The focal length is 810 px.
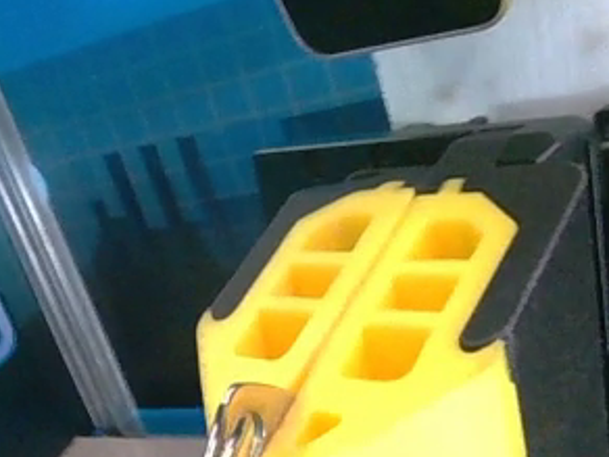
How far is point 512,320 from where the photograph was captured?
107mm

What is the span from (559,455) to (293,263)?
0.157ft

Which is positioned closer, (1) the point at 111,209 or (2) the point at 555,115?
(2) the point at 555,115

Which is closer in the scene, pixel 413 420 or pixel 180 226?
pixel 413 420

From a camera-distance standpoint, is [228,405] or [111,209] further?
[111,209]

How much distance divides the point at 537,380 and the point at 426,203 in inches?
1.43

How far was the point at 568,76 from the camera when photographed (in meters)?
0.158

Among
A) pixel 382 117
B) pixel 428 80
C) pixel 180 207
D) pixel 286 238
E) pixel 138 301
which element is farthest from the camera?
pixel 138 301

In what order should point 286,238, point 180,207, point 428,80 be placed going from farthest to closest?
1. point 180,207
2. point 428,80
3. point 286,238

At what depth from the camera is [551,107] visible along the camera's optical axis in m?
0.162

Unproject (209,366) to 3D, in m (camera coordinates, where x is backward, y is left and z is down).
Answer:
(-0.121, 0.014, 0.021)

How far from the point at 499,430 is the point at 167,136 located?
0.686m

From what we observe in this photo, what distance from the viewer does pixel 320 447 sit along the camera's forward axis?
0.101 m

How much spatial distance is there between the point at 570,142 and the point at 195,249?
69.0 centimetres

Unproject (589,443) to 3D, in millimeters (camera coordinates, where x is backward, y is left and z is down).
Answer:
(-124, -41, 31)

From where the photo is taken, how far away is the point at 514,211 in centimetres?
12.5

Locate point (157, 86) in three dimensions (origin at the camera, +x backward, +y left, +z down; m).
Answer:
(-0.744, 0.136, -0.130)

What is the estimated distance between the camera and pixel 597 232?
141 millimetres

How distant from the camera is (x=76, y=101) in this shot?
0.778m

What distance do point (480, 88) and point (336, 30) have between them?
3.2 cm

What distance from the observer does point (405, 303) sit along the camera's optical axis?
0.402ft

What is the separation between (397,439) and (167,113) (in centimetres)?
67.9

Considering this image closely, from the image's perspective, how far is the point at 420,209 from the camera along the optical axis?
0.440 ft
